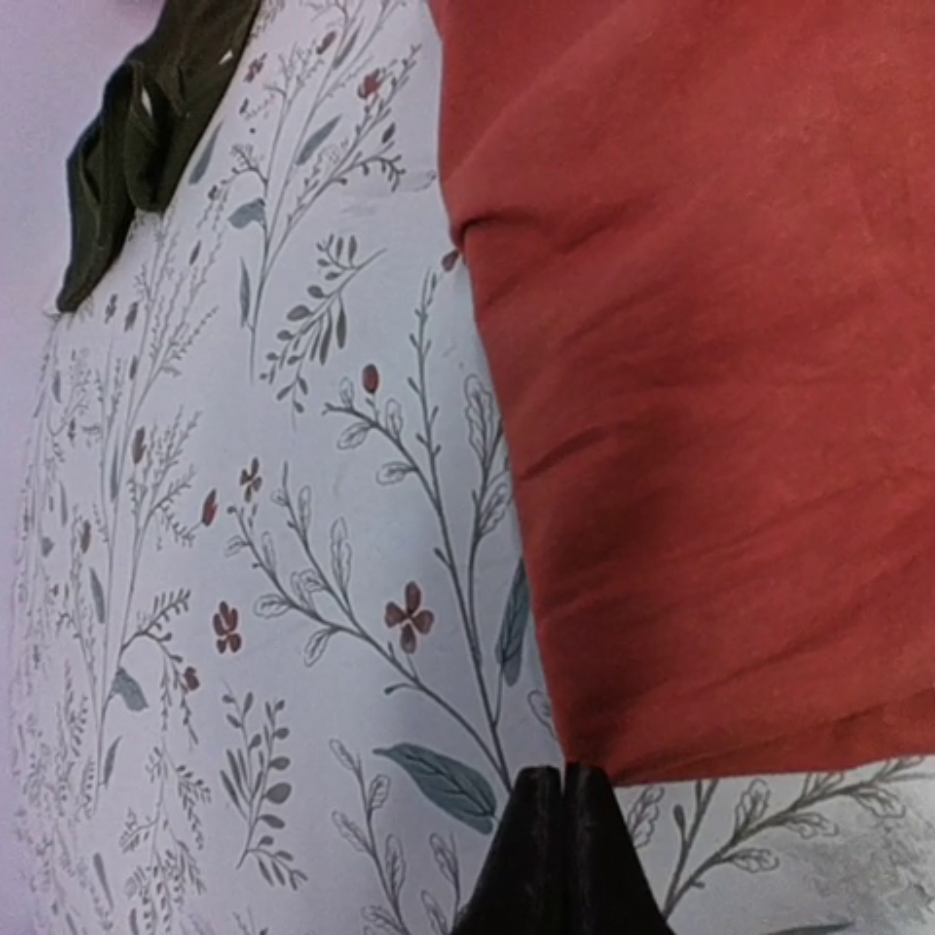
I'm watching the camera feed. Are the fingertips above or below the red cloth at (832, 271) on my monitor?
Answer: The fingertips appear below the red cloth at (832, 271) in the image.
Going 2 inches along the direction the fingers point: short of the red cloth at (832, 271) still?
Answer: Nope
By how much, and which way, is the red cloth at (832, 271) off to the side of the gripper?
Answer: About 4.0 centimetres right, I think.
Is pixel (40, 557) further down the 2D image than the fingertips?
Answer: Nope.
